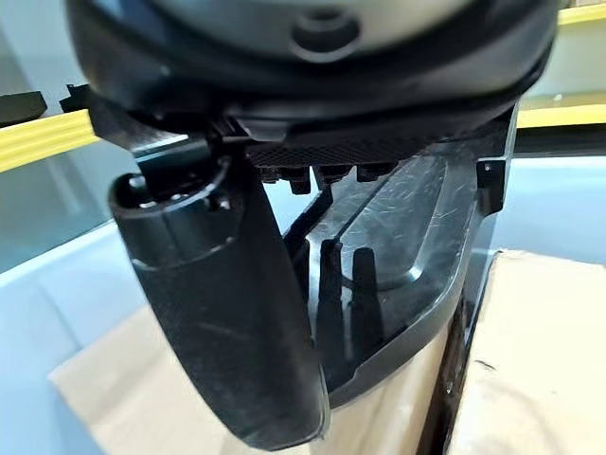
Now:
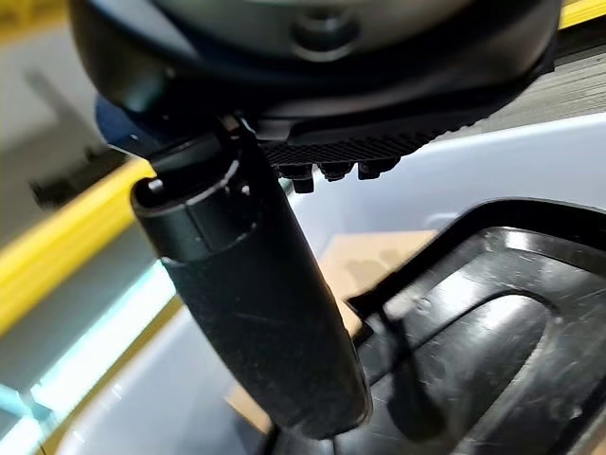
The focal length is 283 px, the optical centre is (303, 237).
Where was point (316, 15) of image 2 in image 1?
on the gripper
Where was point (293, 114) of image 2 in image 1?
on the gripper
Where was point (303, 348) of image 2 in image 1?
on the gripper
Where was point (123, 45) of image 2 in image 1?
on the gripper
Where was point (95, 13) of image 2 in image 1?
on the gripper
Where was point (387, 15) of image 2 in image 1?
on the gripper
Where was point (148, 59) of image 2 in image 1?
on the gripper
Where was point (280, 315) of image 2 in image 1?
on the gripper
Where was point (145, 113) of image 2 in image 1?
on the gripper
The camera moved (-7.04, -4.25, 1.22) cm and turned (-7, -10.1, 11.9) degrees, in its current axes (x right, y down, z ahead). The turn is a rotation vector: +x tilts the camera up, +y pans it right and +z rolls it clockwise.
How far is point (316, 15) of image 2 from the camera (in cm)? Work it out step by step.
In image 1: it moves with the camera, so can't triangulate
Depth ≈ 4.0 cm
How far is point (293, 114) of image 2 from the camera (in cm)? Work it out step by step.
In image 1: it moves with the camera, so can't triangulate
Depth ≈ 5.3 cm
